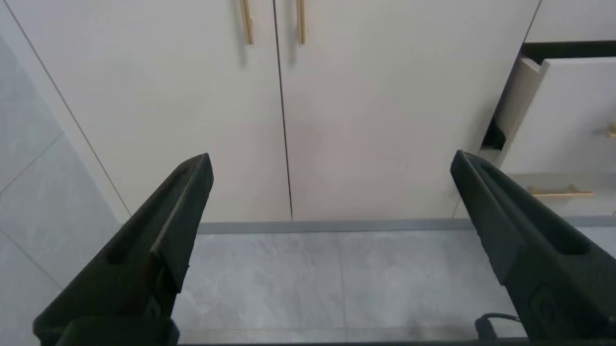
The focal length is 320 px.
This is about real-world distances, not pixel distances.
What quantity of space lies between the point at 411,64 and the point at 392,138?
0.163 metres

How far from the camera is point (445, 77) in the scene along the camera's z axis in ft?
1.933

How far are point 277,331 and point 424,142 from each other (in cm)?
55.2

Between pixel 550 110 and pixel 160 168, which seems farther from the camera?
pixel 160 168

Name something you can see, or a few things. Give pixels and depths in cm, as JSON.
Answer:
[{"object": "cabinet doors", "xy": [281, 95], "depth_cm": 61.1}]

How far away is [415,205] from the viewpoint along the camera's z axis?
2.701ft

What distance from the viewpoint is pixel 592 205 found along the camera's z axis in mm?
847

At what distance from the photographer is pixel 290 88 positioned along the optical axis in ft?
1.970

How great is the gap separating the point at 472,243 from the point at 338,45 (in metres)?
0.698

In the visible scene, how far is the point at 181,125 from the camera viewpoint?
0.647m

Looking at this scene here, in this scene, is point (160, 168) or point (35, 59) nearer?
point (35, 59)

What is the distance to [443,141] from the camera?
2.252 ft

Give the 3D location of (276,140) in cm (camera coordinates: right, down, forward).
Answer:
(-6.5, -6.8, 68.0)

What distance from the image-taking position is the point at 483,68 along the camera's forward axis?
0.579m

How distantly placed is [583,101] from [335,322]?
0.681 metres

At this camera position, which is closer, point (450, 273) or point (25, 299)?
point (25, 299)

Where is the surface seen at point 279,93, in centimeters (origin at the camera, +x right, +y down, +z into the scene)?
(-5.2, -14.9, 60.6)

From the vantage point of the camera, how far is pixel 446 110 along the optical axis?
2.086ft
